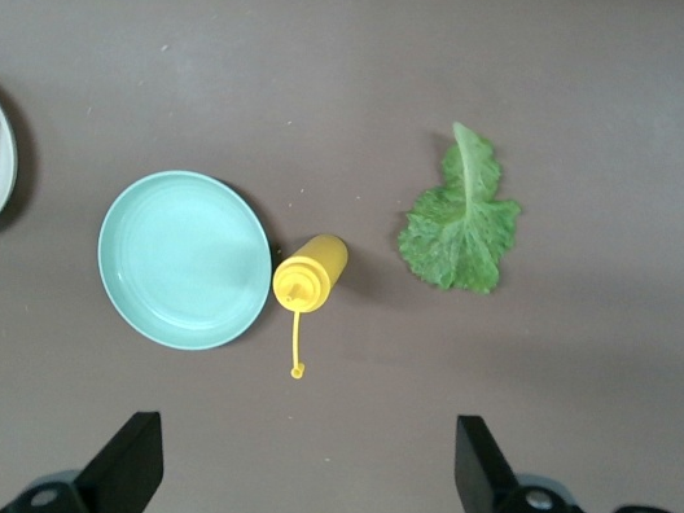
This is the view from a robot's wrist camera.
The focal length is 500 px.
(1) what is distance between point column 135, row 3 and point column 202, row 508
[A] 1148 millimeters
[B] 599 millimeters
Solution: B
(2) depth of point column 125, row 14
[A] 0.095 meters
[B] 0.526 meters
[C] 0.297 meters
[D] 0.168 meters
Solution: B
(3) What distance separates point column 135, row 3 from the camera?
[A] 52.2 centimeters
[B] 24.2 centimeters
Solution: A
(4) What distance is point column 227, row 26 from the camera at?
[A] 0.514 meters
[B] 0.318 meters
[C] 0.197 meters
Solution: A
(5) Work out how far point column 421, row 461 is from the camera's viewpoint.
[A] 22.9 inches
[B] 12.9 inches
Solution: A
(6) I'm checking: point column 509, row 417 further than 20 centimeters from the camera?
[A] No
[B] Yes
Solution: B
